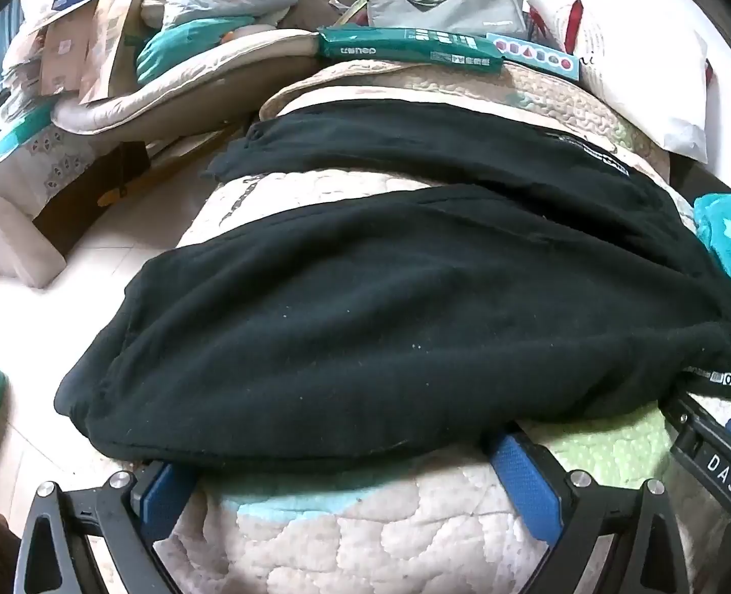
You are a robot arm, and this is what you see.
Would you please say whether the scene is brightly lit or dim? The scene is brightly lit.
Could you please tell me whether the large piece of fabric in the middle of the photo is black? Yes, the large piece of fabric in the middle is black.
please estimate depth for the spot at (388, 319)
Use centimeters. approx. 12.0 cm
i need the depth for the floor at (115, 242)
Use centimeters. approx. 71.4 cm
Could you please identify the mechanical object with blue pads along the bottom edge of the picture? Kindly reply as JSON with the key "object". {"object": "gripper"}
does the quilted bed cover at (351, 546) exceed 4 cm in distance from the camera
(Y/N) Y
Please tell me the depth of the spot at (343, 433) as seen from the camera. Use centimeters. approx. 8.8 cm
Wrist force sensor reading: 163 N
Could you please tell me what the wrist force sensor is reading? The wrist force sensor is reading 163 N.
